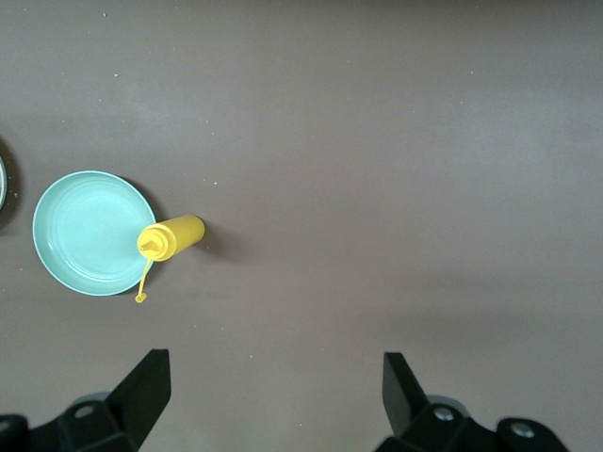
(1) How far does the point at x=463, y=57 lie from the point of view of this shot? Round it.
Solution: 0.54 m
(2) How far does the point at x=29, y=232 lie from the point of view of this shot? Round it.
Solution: 0.59 m
(3) How far does the point at x=277, y=387 lie from the point of view of this shot? Round it.
Solution: 0.62 m
(4) How far does the point at x=156, y=301 lie from the point of view of this shot? Round it.
Solution: 0.61 m
(5) How far does the point at x=167, y=35 lie from the point of view of this shot? Round it.
Solution: 0.55 m
(6) How far does the point at x=203, y=249 lie from the point of view of this shot? Round it.
Solution: 0.59 m
(7) Estimate the camera's range to the point at x=268, y=279. Round it.
Solution: 0.60 m
(8) If I drew a straight line from the point at x=268, y=279 to the point at x=203, y=249, how long would it be? Round it.
Solution: 0.12 m
